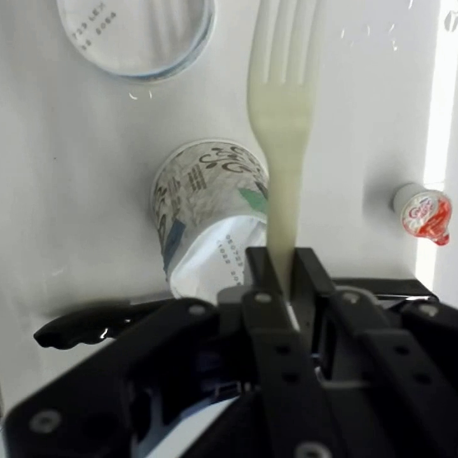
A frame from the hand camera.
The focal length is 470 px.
Q1. Which way along the image's horizontal axis does the patterned cup @ x=205, y=203 need to go to meet the printed lid @ x=427, y=217? Reply with left or right.
A1. right

Q2. Someone wants to drag the fork @ x=282, y=127 to the small tub @ x=407, y=199. Do they drag it right or left in the picture?
A2. right

Q3. If the printed lid @ x=427, y=217 were pushed to the fork @ x=282, y=127, would it move closer to the viewer or farther from the viewer?
A3. closer

Q4. If someone dragged the small tub @ x=407, y=199 to the fork @ x=282, y=127, would that drag bring the object closer to the camera or farther from it?
A4. closer

Q5. Estimate the width of the printed lid @ x=427, y=217: is it above 8.2 cm?
A5. no

Q6. Destination is the fork @ x=282, y=127. Moving the patterned cup @ x=205, y=203 there: closer to the camera or farther from the camera?
A6. closer

